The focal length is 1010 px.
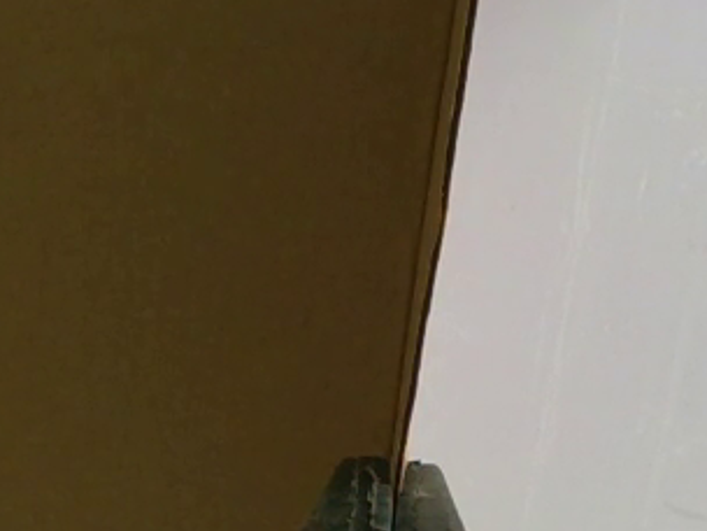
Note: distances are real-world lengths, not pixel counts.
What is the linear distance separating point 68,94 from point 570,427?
41.4 centimetres

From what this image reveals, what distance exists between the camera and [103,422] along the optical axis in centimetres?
19.4

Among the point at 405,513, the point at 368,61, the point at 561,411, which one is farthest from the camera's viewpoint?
the point at 561,411

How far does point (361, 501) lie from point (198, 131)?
92mm

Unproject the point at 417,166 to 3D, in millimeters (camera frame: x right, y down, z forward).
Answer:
(12, -17, 178)

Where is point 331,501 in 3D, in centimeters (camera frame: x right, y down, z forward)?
(-0.2, 2.8, 11.9)

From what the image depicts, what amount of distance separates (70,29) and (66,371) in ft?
0.206

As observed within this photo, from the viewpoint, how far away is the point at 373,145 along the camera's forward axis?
18.1 centimetres

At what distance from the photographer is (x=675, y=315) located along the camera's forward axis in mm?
537

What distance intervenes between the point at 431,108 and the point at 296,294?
0.135 ft

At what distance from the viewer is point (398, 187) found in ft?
0.589

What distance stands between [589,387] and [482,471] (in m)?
0.076

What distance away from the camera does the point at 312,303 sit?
18.5 centimetres

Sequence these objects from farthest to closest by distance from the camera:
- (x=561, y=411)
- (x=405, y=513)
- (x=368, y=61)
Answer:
(x=561, y=411) > (x=368, y=61) > (x=405, y=513)

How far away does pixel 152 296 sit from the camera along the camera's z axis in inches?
7.56

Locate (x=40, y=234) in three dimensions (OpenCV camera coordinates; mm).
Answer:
(-58, -5, 195)

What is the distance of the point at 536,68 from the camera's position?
0.557 meters

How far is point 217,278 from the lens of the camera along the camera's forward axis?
0.622ft

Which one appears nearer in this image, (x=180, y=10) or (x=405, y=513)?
(x=405, y=513)

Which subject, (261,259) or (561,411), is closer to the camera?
(261,259)

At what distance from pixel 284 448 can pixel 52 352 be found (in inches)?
1.90

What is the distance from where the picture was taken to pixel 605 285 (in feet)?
1.793
